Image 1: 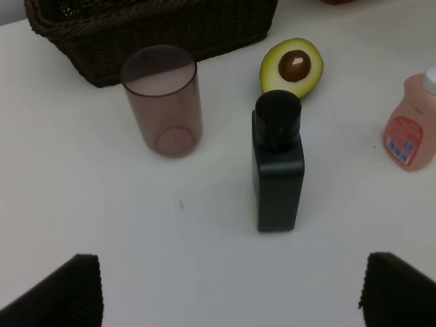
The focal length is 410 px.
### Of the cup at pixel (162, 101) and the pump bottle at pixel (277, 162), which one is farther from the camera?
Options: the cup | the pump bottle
the cup

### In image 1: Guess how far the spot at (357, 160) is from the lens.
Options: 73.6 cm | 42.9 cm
42.9 cm

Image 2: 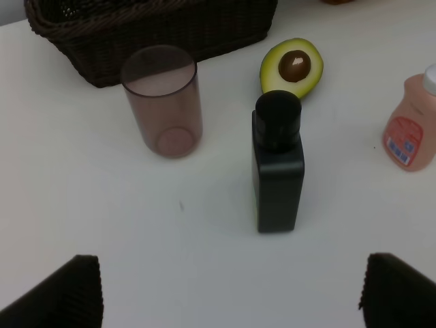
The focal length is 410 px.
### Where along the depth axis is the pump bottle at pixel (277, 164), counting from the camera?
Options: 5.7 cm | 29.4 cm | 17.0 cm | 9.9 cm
29.4 cm

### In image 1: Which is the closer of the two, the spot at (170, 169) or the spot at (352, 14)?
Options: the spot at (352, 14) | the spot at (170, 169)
the spot at (170, 169)

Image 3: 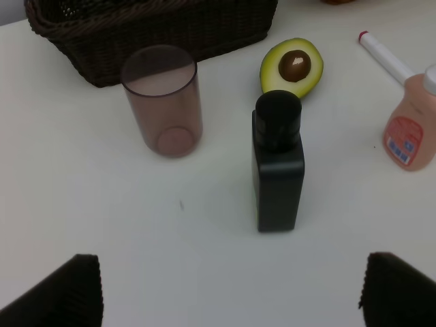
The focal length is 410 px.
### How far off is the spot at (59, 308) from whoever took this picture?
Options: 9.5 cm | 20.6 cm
9.5 cm

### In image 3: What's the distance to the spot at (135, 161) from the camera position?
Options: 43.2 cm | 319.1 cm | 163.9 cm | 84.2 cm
43.2 cm

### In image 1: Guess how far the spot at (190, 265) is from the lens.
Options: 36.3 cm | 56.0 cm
36.3 cm

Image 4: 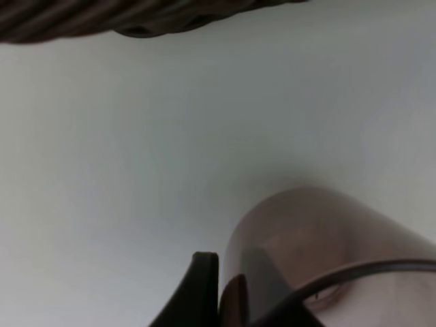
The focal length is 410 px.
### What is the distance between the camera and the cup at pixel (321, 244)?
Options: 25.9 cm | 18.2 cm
18.2 cm

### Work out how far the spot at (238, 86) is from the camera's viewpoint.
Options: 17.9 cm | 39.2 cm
17.9 cm

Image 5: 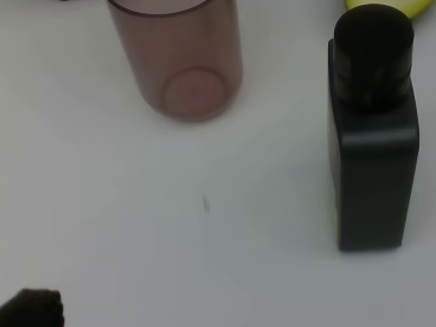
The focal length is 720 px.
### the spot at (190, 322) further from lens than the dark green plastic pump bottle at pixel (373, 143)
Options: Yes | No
Yes

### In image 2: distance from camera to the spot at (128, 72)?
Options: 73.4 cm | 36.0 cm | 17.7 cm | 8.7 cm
36.0 cm

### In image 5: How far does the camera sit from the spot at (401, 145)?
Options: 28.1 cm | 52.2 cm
28.1 cm

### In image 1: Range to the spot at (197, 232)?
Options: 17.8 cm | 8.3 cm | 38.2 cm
38.2 cm

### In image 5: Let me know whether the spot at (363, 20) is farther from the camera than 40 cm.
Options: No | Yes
No

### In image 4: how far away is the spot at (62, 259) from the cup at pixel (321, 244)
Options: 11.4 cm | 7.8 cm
11.4 cm

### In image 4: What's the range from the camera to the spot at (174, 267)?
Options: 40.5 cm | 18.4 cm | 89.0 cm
18.4 cm

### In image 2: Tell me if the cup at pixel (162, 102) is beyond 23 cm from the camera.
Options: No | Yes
Yes

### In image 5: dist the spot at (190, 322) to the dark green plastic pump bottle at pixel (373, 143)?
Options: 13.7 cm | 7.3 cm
13.7 cm

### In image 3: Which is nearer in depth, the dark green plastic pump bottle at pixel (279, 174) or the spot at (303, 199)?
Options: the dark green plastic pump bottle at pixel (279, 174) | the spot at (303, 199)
the dark green plastic pump bottle at pixel (279, 174)

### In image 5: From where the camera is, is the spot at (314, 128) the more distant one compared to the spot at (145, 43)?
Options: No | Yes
Yes

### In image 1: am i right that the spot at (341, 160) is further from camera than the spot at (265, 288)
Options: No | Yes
Yes

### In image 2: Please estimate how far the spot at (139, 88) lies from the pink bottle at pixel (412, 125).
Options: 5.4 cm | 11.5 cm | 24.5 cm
24.5 cm

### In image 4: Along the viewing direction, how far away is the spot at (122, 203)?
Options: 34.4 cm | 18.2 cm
18.2 cm

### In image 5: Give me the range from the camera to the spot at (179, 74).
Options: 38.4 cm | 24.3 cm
38.4 cm

